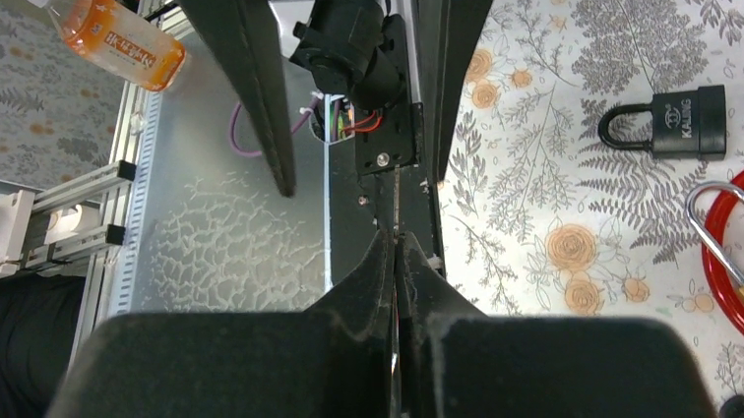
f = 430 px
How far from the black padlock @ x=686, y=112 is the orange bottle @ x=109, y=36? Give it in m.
Estimated: 0.718 m.

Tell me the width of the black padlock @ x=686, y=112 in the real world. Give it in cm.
Something like 5.2 cm.

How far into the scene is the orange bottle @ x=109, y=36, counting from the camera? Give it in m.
The orange bottle @ x=109, y=36 sits about 0.609 m away.

